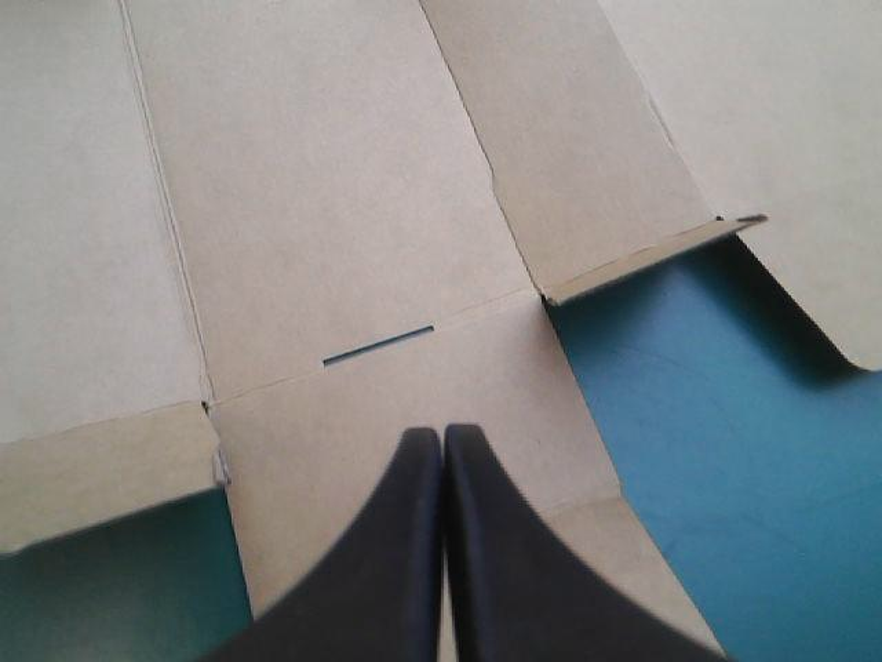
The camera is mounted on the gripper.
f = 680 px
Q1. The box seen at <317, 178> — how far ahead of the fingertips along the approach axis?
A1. 0.277 m

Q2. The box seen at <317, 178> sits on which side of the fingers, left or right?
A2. left

